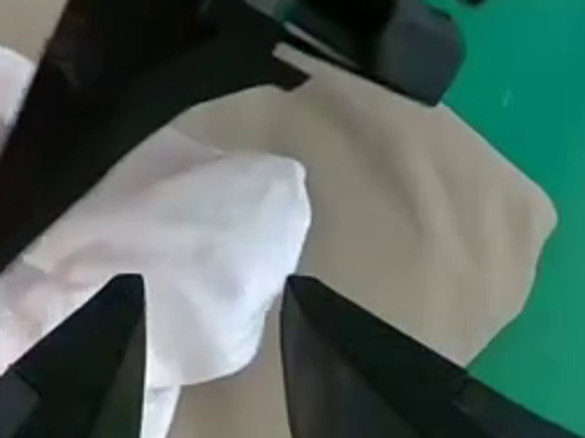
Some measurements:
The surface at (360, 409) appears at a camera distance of 79 millimeters.
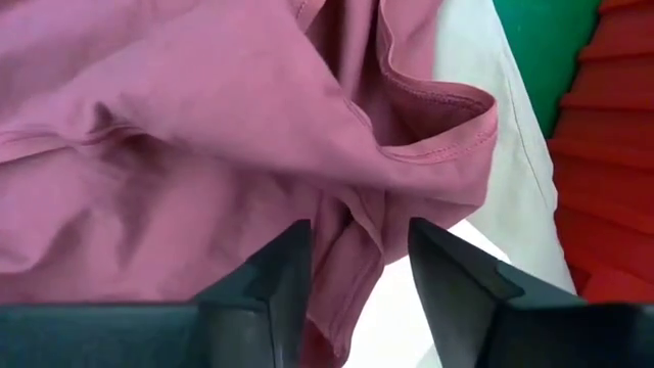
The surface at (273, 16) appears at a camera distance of 94 millimeters.
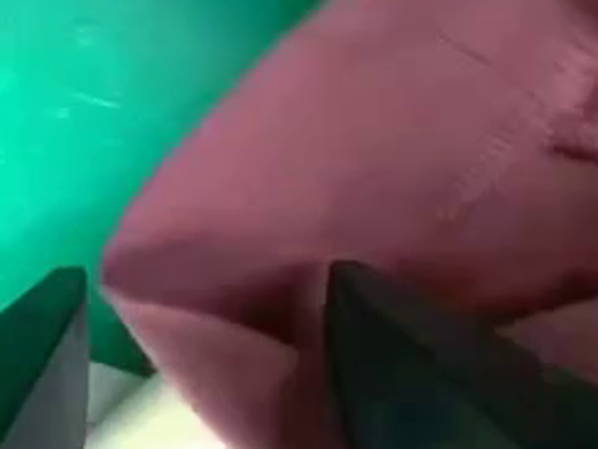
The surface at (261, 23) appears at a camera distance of 131 millimeters.
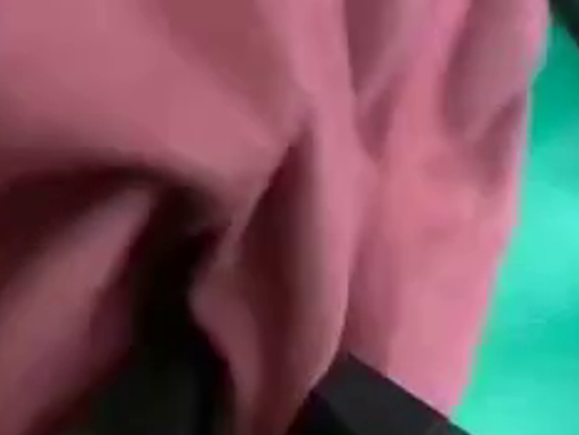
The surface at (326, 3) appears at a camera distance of 118 millimeters.
